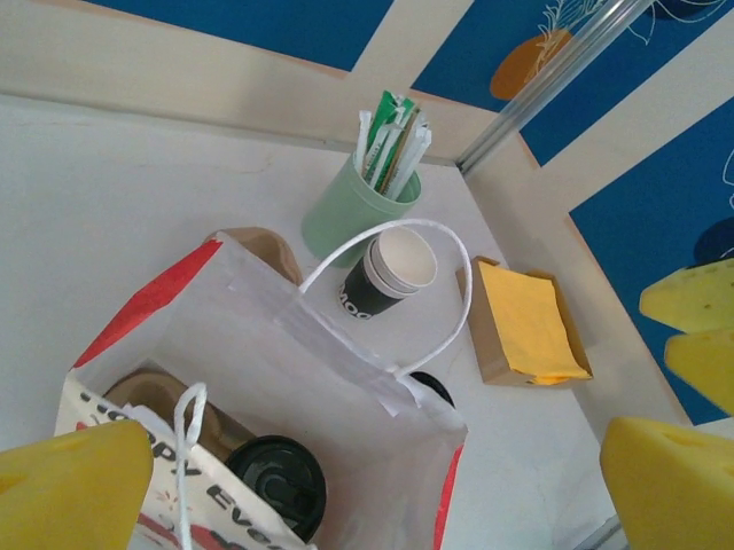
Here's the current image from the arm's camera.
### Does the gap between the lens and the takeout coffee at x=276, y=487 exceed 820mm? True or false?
False

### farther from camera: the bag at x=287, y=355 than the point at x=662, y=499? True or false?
True

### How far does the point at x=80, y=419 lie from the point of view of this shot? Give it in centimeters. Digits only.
22.2

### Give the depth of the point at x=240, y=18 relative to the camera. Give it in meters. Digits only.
0.568

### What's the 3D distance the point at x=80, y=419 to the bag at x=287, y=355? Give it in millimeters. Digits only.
143

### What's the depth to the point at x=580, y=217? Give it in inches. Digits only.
33.5

